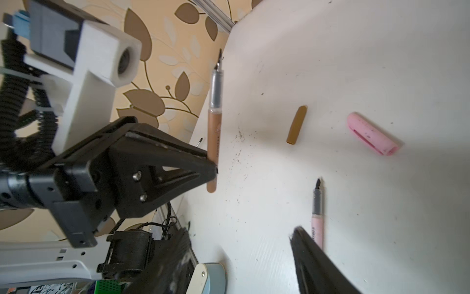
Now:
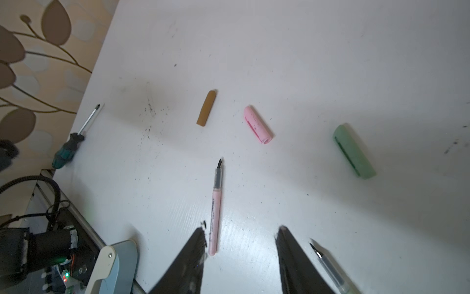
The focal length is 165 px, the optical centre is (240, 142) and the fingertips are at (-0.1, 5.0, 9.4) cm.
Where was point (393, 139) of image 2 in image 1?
out of view
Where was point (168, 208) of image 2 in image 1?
[257, 234]
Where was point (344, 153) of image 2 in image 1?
out of view
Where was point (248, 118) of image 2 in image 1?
[355, 126]
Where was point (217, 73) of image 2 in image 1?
[307, 89]
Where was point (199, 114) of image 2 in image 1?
[289, 132]
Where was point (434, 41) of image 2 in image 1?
out of view
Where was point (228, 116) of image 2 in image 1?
[324, 129]
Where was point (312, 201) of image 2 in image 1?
out of view
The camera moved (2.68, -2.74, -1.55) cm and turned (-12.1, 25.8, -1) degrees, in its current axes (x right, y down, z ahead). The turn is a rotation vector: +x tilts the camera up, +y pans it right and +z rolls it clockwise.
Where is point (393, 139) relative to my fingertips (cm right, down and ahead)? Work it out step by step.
In image 1: out of view, so can't triangulate
Depth by eye ≈ 17.0 cm
Right of the camera = (x - centre x) * depth / focal length = (393 - 240) * 17.0 / 165 = 15.8 cm
Down from the camera = (y - centre y) * depth / focal length = (139 - 142) * 17.0 / 165 = -0.3 cm
Offset = (right, down, depth) - fingertips = (15.8, -0.3, 17.0) - (-0.1, 5.0, 9.4) = (15.9, -5.3, 7.6) cm
Between the fingers? no
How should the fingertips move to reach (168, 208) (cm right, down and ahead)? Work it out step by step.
In image 1: (257, 234)
Lens distortion: small
Without the rotation = (257, 234) rotated by (12.1, -25.8, 1) degrees = (181, 196)
Parallax in x = 181 - 168 = 13 px
Pixels from centre = 181 - 240 = -59 px
Depth = (focal length * move right - pixels from centre * move ahead) / parallax = (165 * 2.68 - (-59) * (-1.55)) / 13 = (442.2 - 91.45) / 13 = 350.75 / 13 = 27.0 cm
Right of the camera ≈ -11.8 cm
Down from the camera ≈ 10.0 cm
Offset = (right, down, depth) - fingertips = (-11.8, 10.0, 27.0) - (-0.1, 5.0, 9.4) = (-11.7, 5.0, 17.6) cm
Between the fingers? no
